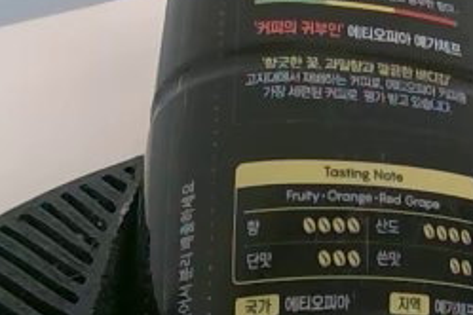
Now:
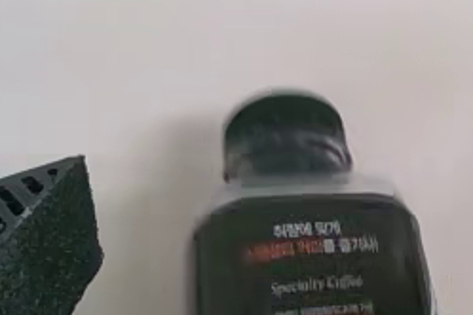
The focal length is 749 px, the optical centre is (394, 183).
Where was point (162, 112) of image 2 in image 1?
out of view
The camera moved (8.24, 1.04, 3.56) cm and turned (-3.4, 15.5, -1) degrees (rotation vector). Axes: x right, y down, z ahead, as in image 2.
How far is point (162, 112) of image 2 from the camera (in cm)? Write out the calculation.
Match in image 1: out of view, so can't triangulate
Depth by eye ≈ 28.2 cm
